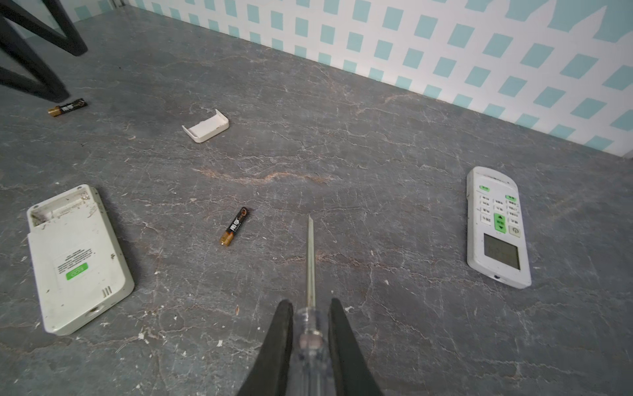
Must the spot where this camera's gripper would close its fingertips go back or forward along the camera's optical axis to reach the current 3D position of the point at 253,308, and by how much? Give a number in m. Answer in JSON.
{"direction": "forward", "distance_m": 0.106}

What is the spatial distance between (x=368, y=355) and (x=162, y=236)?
0.741 feet

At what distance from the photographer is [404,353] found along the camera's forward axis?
0.190 meters

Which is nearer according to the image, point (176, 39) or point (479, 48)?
point (479, 48)

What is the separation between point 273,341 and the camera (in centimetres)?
6.9

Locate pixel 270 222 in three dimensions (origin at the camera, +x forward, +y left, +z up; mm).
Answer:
(250, 46, -35)

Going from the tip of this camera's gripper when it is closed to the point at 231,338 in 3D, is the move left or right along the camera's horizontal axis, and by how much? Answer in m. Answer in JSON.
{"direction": "left", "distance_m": 0.066}

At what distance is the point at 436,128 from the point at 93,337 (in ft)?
1.580

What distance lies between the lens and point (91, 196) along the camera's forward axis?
238mm

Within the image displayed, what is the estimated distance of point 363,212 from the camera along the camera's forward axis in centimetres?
26.9

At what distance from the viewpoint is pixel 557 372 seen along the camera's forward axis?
0.630 ft

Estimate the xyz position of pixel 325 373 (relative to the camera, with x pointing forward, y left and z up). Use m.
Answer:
(0.067, -0.004, -0.052)

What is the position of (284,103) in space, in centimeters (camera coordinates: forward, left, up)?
(38.1, 4.7, 13.8)

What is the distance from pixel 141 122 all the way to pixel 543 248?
1.808 ft

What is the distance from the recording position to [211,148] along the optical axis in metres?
0.308

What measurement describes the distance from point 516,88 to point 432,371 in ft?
1.528

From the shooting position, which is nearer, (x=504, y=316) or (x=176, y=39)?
(x=504, y=316)

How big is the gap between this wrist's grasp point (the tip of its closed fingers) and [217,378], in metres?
0.136

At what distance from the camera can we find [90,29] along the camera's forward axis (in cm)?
47.8

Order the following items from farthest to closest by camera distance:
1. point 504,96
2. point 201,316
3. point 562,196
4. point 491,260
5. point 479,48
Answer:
point 504,96 > point 479,48 > point 562,196 > point 491,260 > point 201,316

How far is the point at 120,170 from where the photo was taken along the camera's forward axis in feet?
0.902

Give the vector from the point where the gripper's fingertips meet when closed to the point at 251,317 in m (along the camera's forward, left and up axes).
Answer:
(0.102, 0.052, -0.056)

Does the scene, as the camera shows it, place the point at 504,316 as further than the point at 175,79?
No

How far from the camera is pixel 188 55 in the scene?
444 mm

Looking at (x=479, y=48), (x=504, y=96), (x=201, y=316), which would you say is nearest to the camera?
(x=201, y=316)

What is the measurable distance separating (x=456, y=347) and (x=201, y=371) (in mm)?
216

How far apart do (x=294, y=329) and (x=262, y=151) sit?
0.843ft
